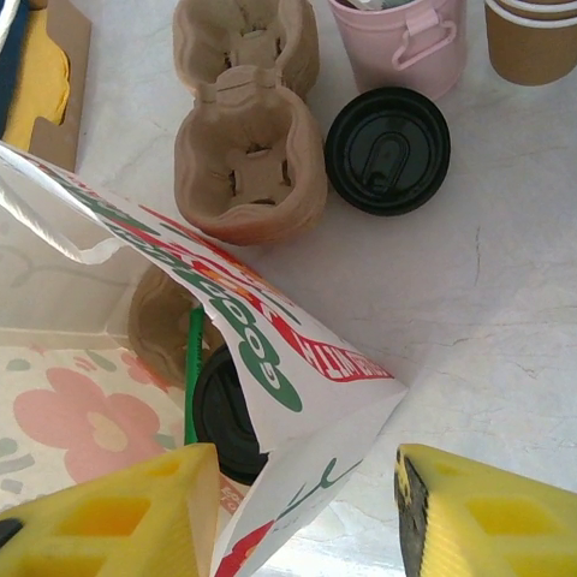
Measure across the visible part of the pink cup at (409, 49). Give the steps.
Actual size ≈ 8.9 cm
Edges: (346, 49), (465, 49)
Size in the image = 465 - 346 = 119 px
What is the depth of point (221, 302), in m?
0.124
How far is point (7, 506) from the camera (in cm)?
19.2
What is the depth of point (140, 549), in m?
0.057
